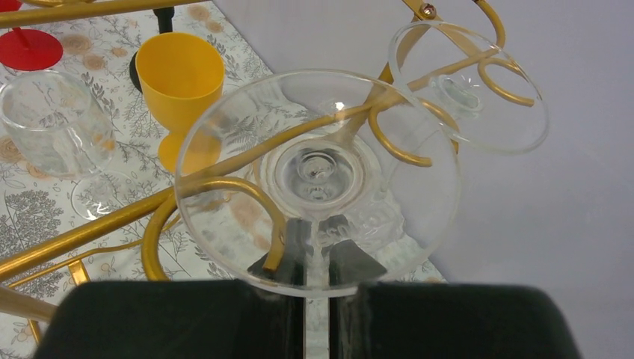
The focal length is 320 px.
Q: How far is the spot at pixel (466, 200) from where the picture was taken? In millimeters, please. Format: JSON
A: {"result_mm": 400}
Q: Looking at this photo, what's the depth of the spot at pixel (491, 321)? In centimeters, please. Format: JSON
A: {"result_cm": 3.1}
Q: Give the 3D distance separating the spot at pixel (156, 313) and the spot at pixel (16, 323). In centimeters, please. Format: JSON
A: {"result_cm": 42.0}
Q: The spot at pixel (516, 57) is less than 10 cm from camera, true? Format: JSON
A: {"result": false}
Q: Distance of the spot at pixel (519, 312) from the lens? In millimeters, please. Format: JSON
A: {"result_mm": 32}
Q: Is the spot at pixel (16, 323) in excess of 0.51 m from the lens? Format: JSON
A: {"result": false}
